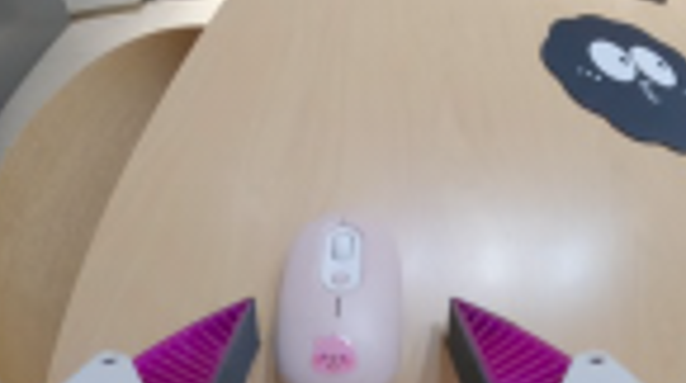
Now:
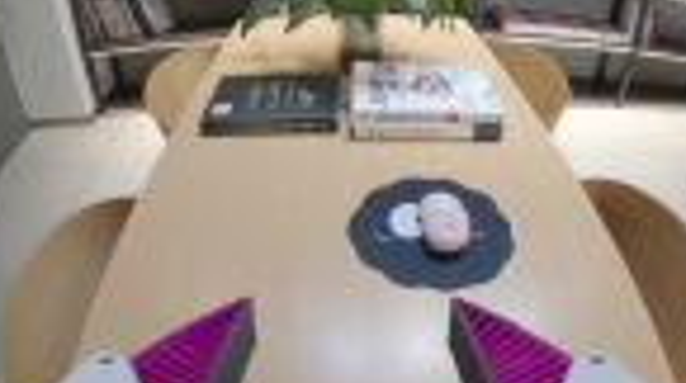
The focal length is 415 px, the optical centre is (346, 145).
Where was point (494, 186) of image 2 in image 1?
[682, 46]
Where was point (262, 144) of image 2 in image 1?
out of view
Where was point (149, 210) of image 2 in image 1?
[231, 28]
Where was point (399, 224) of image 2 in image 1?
[604, 62]
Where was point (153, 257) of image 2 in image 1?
[240, 87]
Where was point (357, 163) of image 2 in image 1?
out of view
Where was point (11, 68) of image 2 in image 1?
out of view
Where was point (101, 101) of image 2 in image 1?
out of view
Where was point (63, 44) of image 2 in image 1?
out of view
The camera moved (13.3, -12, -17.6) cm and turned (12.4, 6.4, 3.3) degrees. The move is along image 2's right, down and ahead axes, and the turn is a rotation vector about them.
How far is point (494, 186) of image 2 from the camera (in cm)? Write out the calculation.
Match in image 1: (682, 46)
Lens distortion: too large to triangulate
Depth by eye ≈ 60.9 cm
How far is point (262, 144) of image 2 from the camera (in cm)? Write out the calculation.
Match in image 1: out of view, so can't triangulate
Depth by eye ≈ 69.9 cm
